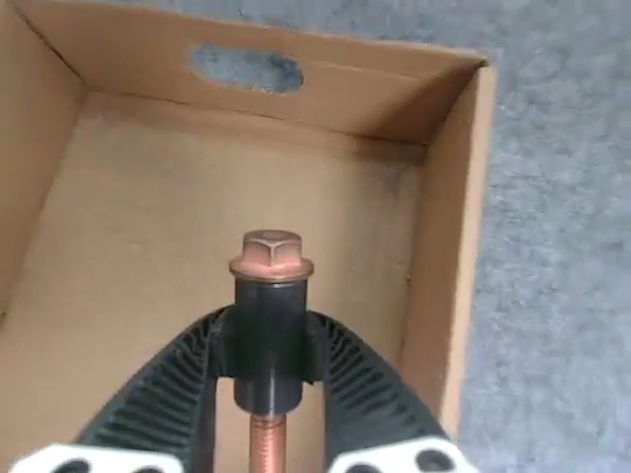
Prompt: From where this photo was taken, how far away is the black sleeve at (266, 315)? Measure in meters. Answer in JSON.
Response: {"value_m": 0.110}

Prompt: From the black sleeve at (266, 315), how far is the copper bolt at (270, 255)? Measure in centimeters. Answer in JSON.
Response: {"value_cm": 1.5}

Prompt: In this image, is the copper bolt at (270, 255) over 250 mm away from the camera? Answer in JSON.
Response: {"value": false}

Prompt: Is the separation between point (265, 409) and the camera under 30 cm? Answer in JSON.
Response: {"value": true}

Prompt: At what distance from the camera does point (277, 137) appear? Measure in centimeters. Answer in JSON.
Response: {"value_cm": 22.3}

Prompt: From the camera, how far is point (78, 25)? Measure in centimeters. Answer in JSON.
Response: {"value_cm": 18.7}

